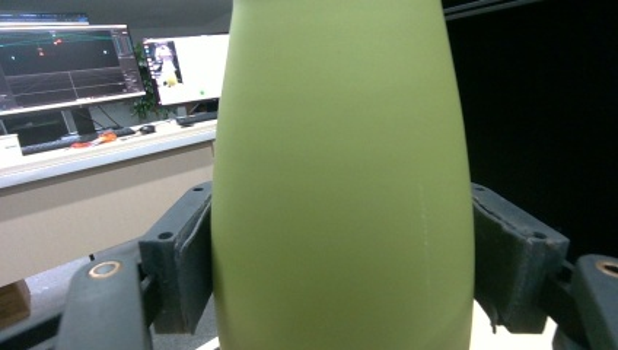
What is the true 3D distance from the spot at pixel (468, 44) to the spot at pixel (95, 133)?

1.533 m

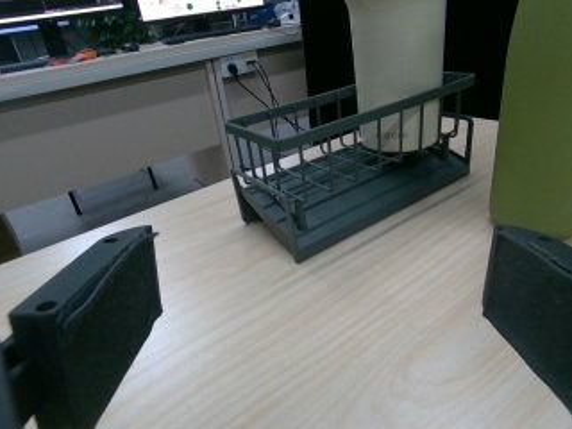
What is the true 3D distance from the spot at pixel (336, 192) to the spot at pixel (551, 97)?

0.180 m

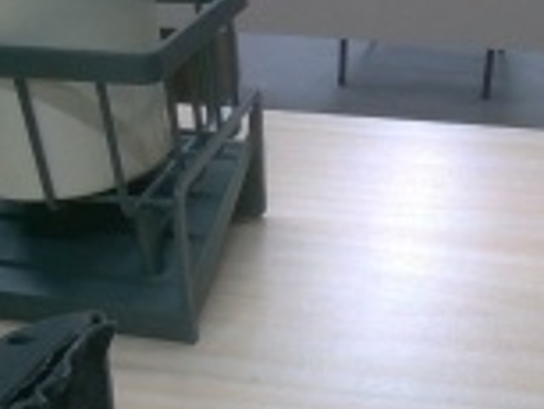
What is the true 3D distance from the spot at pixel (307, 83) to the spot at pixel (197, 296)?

2.065 m

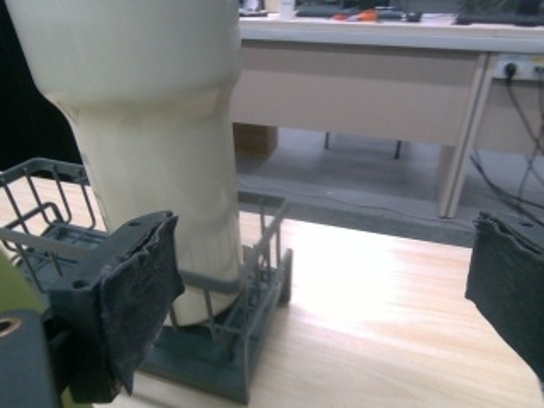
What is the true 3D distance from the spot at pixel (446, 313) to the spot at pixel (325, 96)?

1.310 m

